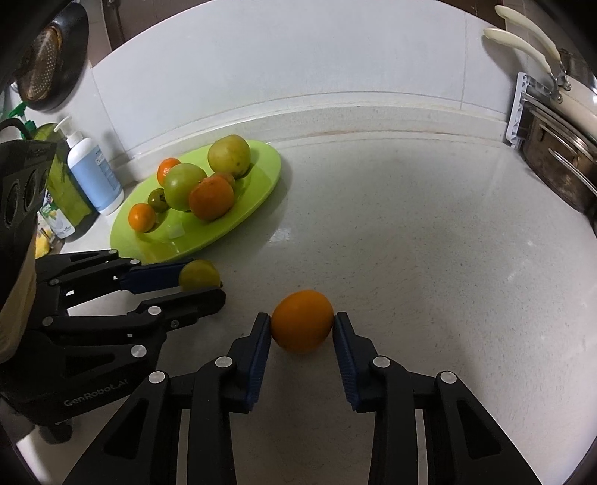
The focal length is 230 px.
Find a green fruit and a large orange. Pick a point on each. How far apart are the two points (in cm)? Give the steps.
Green fruit: pixel (228, 155), depth ≈ 21.3 cm
Large orange: pixel (303, 317), depth ≈ 10.9 cm
Difference in the image plane ≈ 15.3 cm
Depth difference = 21.3 - 10.9 = 10.4 cm
Total distance = √(difference in the image plane² + depth difference²) = √(15.3² + 10.4²) = 18.5 cm
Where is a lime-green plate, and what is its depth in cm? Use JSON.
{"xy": [179, 234], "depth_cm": 19.8}
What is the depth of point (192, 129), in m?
0.286
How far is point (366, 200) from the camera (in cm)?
20.3
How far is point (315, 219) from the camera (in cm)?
19.5
